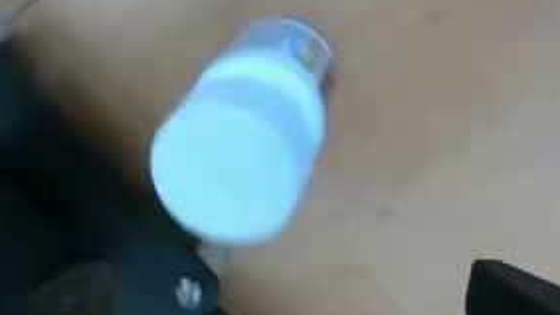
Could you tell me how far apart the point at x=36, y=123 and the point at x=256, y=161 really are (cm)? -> 8.3
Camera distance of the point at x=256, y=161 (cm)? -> 13.6
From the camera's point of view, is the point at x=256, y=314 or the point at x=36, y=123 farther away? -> point at x=256, y=314
